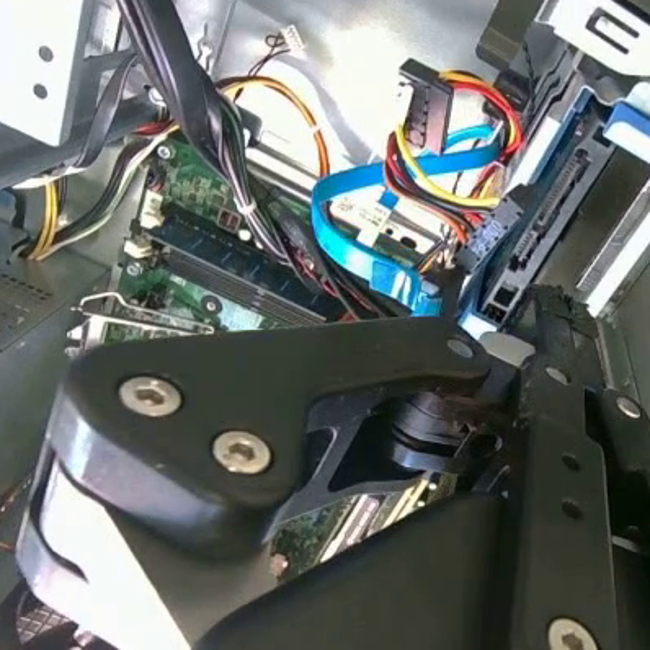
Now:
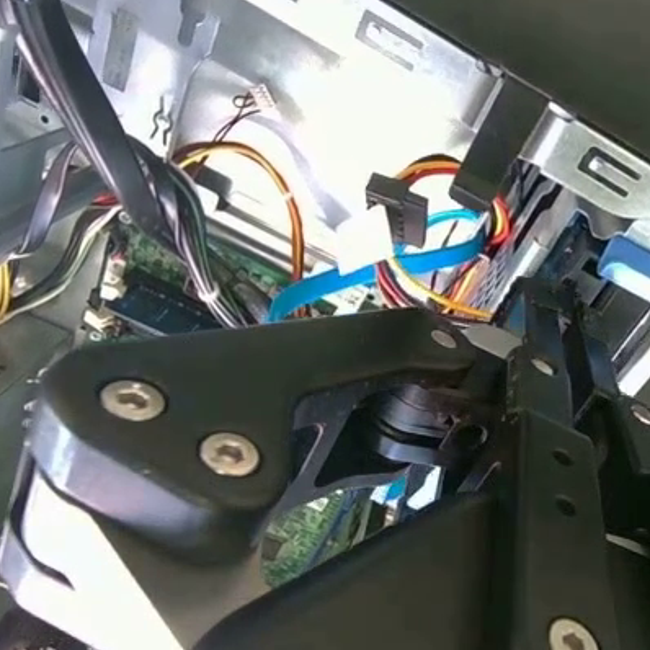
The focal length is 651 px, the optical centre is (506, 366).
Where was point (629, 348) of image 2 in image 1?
[633, 217]
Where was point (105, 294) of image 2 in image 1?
[145, 223]
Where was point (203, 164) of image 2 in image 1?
[237, 99]
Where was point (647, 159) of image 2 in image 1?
[645, 15]
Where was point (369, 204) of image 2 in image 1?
[400, 87]
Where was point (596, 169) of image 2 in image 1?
[601, 28]
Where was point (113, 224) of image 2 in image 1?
[152, 158]
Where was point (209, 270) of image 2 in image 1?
[248, 186]
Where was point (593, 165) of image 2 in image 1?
[599, 25]
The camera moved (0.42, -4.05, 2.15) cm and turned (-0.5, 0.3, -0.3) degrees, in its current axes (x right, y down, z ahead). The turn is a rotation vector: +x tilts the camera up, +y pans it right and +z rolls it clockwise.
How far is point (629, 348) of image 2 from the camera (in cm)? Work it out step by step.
Match in image 1: (633, 217)
Lens distortion: small
Without the rotation = (633, 217) rotated by (0.5, -0.3, 0.3) degrees = (631, 212)
Shift in y = 212 − 348 = -136 px
Pixels from centre = 212 − 366 = -154 px
Depth = (focal length × move down − pixels from centre × move ahead) ÷ shift = (651 × (-4.05) − (-154) × 2.15) ÷ (-136) = (-2636.55 − (-331.1)) ÷ (-136) = -2305.45 ÷ (-136) = 17.0 cm
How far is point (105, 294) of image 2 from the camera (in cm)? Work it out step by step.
Match in image 1: (145, 223)
Lens distortion: small
Without the rotation = (145, 223) rotated by (0.5, -0.3, 0.3) degrees = (141, 215)
Shift in y = 215 − 294 = -79 px
Pixels from centre = 215 − 366 = -151 px
Depth = (focal length × move down − pixels from centre × move ahead) ÷ shift = (651 × (-4.05) − (-151) × 2.15) ÷ (-79) = (-2636.55 − (-324.65)) ÷ (-79) = -2311.9 ÷ (-79) = 29.3 cm
